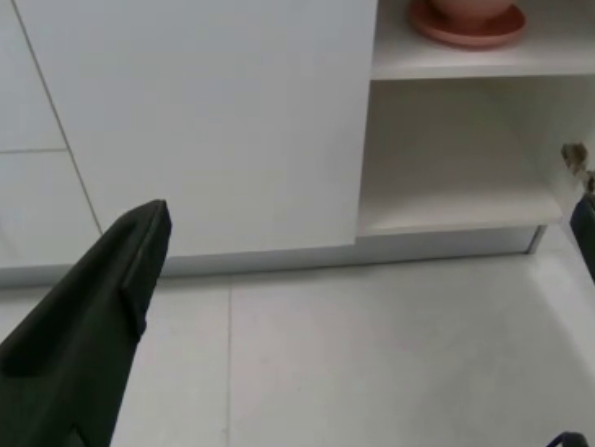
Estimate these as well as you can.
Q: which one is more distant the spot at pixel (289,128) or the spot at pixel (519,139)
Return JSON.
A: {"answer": "spot at pixel (519,139)"}
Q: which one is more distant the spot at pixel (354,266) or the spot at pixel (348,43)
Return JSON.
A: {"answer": "spot at pixel (354,266)"}
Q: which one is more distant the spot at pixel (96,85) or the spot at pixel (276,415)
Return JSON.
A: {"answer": "spot at pixel (276,415)"}
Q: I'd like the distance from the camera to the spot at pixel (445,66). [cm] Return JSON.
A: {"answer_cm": 68.7}
